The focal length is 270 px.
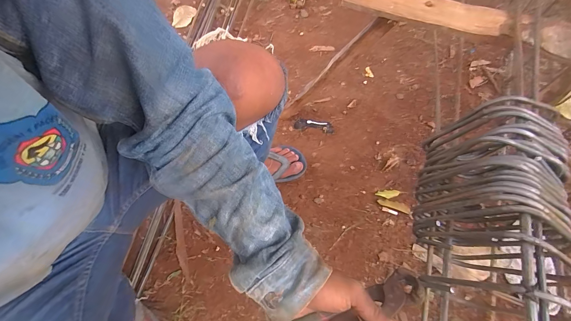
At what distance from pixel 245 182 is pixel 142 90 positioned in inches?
4.75

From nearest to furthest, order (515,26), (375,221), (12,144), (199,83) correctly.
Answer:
(12,144) → (199,83) → (515,26) → (375,221)

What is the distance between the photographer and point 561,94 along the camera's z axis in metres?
0.692

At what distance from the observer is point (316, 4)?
110.0cm

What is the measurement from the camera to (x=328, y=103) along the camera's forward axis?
847mm

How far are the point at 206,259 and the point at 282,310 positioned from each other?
40.1 centimetres

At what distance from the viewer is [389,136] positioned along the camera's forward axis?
0.798 metres

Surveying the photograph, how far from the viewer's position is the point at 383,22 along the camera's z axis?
0.411 metres

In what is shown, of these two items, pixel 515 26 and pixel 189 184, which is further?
pixel 515 26

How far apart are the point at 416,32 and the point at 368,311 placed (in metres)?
1.058

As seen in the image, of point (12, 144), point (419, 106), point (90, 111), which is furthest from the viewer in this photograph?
point (419, 106)

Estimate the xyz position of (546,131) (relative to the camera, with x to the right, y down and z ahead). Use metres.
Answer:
(0.264, -0.029, 0.272)

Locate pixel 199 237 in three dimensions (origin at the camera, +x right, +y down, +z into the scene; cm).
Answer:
(-20.5, 18.4, 64.1)

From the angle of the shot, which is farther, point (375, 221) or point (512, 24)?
point (375, 221)

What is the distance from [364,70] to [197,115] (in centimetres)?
80.9

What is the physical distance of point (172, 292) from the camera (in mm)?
582

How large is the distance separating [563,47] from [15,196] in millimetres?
588

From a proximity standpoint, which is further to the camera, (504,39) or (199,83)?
(504,39)

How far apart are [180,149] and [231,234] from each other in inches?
3.78

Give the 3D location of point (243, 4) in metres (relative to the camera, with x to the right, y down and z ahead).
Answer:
(-0.168, -0.628, 1.079)

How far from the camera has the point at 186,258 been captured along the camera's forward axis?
2.016 ft

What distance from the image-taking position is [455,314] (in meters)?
0.576

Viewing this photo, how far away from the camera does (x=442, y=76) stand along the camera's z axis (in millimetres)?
922
